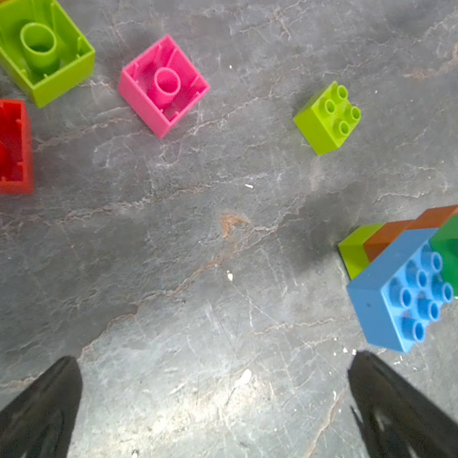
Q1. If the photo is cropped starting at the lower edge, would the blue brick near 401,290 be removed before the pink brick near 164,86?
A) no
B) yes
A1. B

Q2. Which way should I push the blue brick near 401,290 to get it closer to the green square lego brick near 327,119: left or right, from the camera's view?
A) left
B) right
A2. A

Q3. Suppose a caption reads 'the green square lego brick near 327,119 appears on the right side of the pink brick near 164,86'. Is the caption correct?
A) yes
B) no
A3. A

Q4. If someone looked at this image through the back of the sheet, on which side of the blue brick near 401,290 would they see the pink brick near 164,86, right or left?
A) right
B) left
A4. A

